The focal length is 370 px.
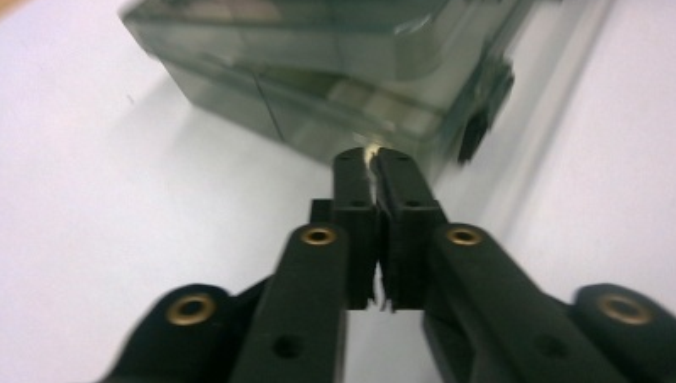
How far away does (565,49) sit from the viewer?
0.17 meters

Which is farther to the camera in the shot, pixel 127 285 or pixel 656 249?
pixel 127 285

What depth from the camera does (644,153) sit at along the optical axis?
0.14 m

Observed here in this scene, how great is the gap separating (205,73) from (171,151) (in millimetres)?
45

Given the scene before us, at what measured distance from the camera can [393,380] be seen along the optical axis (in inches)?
4.23

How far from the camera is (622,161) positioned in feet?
0.44

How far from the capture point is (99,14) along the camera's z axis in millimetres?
241

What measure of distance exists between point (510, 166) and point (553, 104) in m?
0.04

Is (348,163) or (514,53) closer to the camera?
(348,163)

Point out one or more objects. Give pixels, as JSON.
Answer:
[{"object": "box", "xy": [326, 43]}]

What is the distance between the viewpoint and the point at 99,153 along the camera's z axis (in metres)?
0.17

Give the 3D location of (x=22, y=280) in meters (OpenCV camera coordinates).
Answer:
(-0.122, 0.035, 0.144)

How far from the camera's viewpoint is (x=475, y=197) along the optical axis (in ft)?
0.44

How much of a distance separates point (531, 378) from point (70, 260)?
0.16m

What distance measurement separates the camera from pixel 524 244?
123mm

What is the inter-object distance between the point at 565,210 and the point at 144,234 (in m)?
0.16

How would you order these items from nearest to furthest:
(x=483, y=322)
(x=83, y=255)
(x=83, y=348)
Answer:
(x=483, y=322)
(x=83, y=348)
(x=83, y=255)

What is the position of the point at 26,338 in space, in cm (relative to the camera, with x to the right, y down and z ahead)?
(-11.0, 5.2, 13.1)
